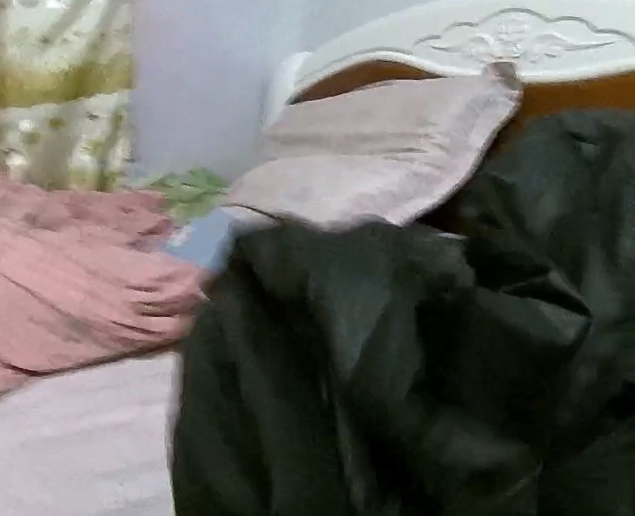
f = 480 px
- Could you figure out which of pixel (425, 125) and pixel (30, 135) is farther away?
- pixel (30, 135)
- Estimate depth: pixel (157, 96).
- about 111.6 cm
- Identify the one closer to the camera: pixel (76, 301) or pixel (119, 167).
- pixel (76, 301)
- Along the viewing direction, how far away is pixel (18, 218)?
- about 57.4 cm
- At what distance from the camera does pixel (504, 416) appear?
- about 12.7 cm
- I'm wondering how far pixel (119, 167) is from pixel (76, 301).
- about 79.1 cm
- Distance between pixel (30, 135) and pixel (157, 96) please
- about 34.2 cm
